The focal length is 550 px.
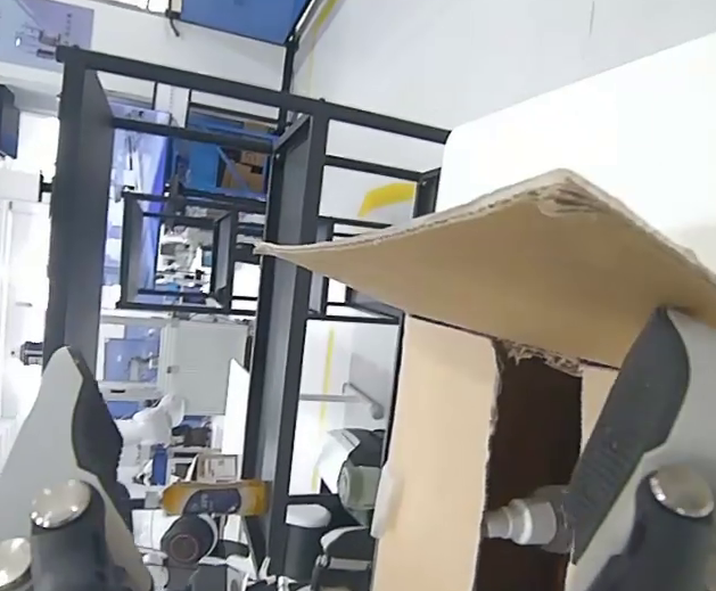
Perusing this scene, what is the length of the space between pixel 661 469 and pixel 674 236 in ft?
1.119

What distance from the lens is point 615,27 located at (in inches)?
50.20

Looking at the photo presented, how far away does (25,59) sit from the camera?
10.382 feet

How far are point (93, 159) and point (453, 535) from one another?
79.3 cm

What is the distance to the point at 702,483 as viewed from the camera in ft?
0.228

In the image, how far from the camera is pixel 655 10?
3.803 ft

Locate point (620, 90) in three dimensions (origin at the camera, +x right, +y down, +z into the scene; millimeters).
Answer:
(205, -155, 417)

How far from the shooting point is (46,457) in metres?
0.090

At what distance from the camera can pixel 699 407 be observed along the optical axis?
0.246 ft

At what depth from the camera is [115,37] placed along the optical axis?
322.9cm

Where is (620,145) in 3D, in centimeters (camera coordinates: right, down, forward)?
(20.3, -11.1, 41.5)

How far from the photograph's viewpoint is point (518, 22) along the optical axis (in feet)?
5.490

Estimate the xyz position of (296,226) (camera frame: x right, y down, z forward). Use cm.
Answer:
(-10.6, -9.6, 91.0)

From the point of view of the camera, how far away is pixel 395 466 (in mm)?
391
